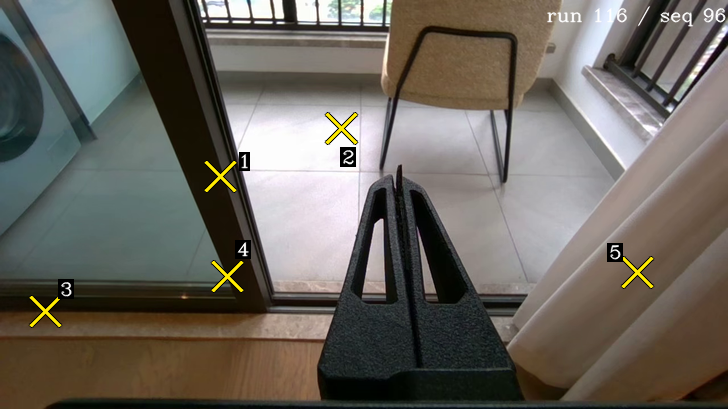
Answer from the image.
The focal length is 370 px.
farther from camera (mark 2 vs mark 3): mark 2
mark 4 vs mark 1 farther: mark 4
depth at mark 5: 70.2 centimetres
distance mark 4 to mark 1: 36.6 centimetres
